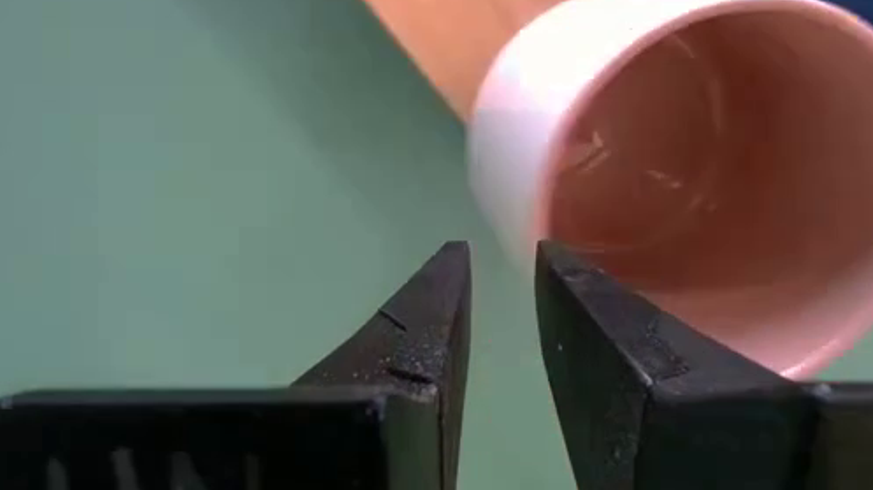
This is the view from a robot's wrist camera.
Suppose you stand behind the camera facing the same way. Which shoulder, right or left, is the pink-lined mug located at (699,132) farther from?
left
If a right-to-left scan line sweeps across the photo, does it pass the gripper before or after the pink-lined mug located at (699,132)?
after
